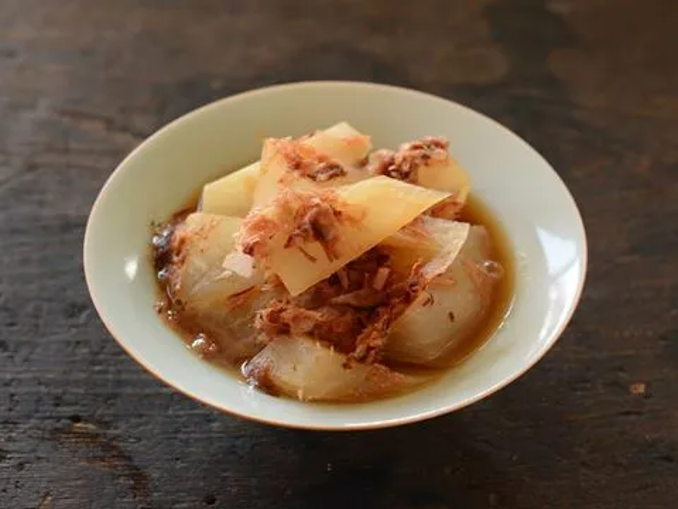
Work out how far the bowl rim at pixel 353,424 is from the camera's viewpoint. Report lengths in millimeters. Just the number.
411

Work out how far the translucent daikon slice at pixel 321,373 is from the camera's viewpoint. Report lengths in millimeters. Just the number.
430

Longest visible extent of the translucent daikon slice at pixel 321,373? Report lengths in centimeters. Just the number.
5.5

